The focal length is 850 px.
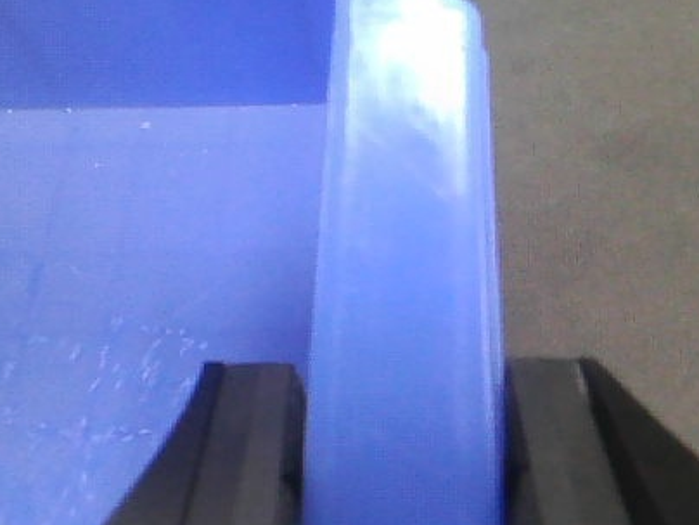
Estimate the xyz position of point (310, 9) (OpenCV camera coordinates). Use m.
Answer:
(-0.013, -0.083, 0.275)

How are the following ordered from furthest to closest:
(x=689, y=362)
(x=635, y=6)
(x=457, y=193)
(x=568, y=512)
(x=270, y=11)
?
(x=635, y=6)
(x=689, y=362)
(x=270, y=11)
(x=457, y=193)
(x=568, y=512)

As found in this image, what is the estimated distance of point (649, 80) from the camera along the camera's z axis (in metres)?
0.594

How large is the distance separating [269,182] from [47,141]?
0.090m

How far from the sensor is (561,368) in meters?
0.105

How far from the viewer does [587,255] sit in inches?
20.62

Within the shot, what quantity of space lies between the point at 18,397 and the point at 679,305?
368mm

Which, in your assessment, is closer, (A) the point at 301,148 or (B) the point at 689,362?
(A) the point at 301,148

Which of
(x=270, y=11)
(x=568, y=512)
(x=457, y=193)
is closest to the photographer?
(x=568, y=512)

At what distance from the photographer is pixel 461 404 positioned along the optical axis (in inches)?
3.97

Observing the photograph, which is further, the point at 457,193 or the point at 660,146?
the point at 660,146

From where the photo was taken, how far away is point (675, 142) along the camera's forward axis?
56.3 cm

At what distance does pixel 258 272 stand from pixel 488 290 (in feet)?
0.657

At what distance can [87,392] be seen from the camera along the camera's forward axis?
289 millimetres

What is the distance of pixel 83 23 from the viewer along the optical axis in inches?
11.37

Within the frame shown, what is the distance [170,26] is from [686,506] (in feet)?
0.817

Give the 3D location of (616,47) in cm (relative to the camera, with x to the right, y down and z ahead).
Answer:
(19.6, -15.8, 61.2)

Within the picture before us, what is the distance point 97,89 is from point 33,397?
0.373 feet

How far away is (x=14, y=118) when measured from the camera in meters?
0.336

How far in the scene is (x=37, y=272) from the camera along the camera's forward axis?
30.9 cm

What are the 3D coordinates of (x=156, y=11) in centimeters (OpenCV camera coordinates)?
(-6.4, -8.3, 28.1)

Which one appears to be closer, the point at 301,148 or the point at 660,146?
the point at 301,148

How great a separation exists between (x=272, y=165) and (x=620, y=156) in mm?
325
